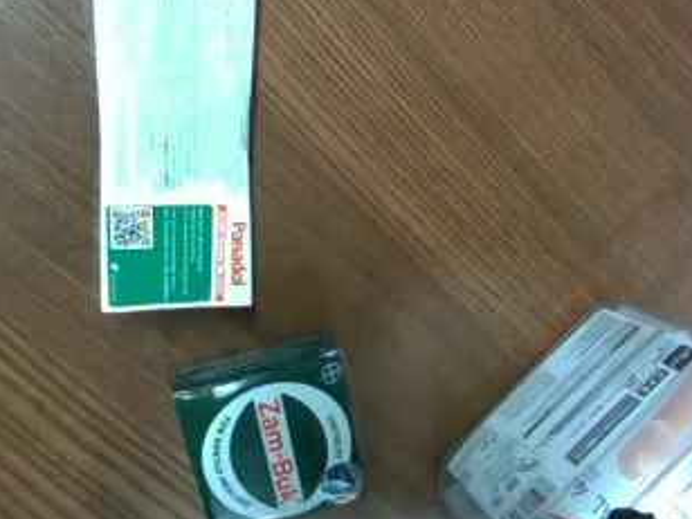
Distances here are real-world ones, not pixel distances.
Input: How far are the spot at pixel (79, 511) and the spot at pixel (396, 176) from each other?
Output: approximately 17.8 cm
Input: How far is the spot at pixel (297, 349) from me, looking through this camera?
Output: approximately 27.0 cm
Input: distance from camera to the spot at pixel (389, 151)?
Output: approximately 28.0 cm
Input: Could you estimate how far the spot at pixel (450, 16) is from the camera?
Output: approximately 27.7 cm
